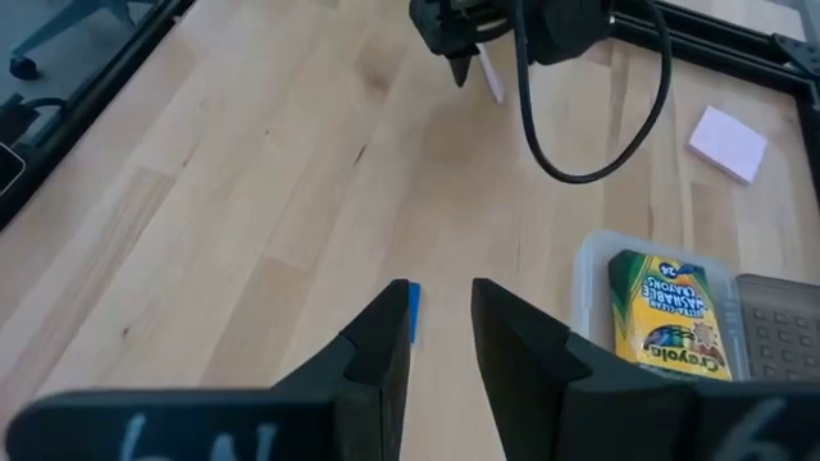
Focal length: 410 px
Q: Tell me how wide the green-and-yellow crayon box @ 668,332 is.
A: 8.0 cm
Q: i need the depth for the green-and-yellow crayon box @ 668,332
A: 31.2 cm
